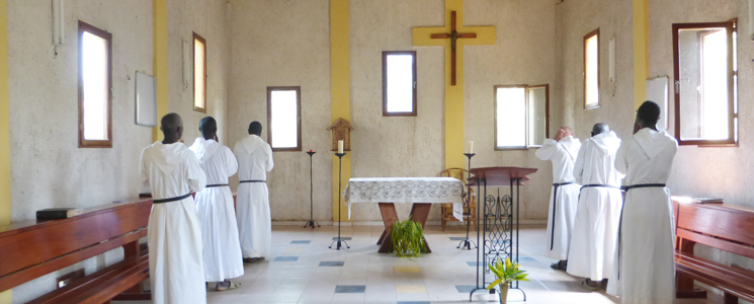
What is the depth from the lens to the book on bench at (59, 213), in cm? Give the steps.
Edge pixels: (36, 215), (81, 211)
Actual size across the view ≈ 33.9 cm
Size in the image = √((81 - 36)² + (215 - 211)²) = 45 px
Focal length ≈ 510 px
Distance from the camera = focal length · actual size / size in the image = 510 · 33.9 / 45 = 384.2 cm
